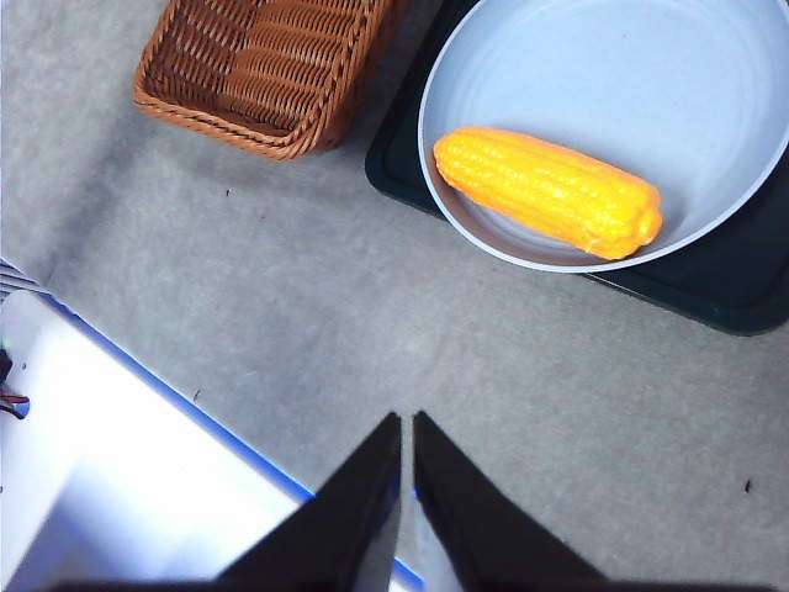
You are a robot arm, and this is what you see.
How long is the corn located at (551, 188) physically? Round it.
13cm
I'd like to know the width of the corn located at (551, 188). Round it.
4cm
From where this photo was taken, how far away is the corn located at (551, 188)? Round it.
28cm
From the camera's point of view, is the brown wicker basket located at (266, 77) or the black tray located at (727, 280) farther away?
the brown wicker basket
